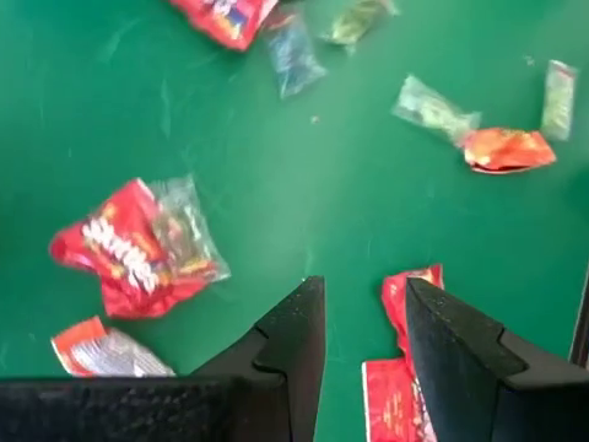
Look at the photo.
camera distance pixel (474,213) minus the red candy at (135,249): 2.6 inches
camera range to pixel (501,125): 13.4 inches
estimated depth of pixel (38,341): 10.3 inches
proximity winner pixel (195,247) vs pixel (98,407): Pixel (98,407)
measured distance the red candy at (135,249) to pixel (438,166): 9.5 inches
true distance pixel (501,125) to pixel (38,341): 15.3 inches
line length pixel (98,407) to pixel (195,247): 9.7 inches
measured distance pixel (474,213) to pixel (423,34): 6.2 inches
